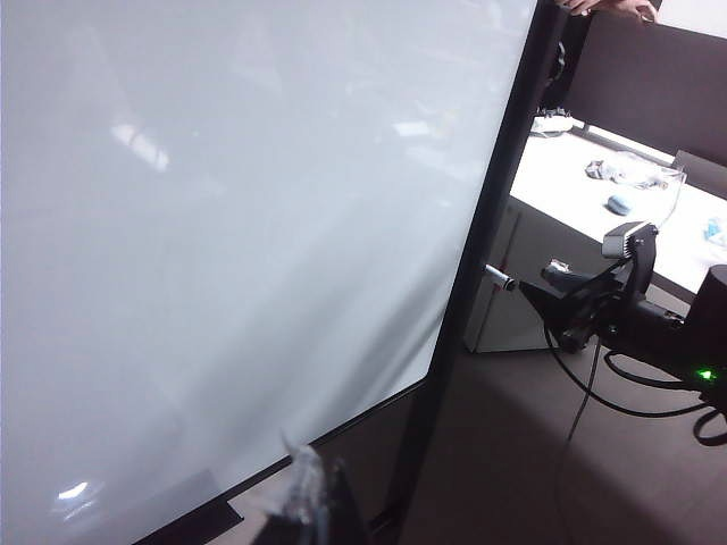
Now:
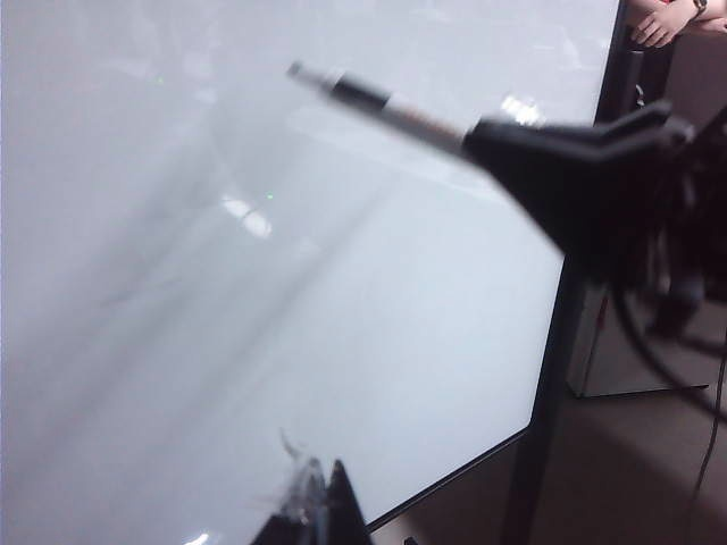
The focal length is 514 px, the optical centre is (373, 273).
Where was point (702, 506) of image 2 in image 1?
[570, 454]
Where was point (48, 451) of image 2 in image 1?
out of view
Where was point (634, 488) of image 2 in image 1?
[513, 437]
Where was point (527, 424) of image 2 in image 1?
[425, 374]
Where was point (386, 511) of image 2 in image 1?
[281, 462]
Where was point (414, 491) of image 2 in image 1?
[310, 442]
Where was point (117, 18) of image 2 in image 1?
out of view
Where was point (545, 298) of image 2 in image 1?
[453, 257]
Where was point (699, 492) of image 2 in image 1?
[570, 442]
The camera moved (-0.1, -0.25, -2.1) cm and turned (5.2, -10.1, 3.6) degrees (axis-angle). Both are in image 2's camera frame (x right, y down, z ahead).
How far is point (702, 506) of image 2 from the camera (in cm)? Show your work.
Match in image 1: (570, 454)
Lens distortion: small
Corrected for the turn = (570, 454) rotated by (-5.2, 10.1, -3.6) degrees = (708, 511)
Shift in x = 708 - 702 = 6 px, too small to triangulate
Depth by eye ≈ 141.7 cm
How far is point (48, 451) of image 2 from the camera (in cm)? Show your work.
Match in image 1: out of view, so can't triangulate
Depth by eye ≈ 33.2 cm
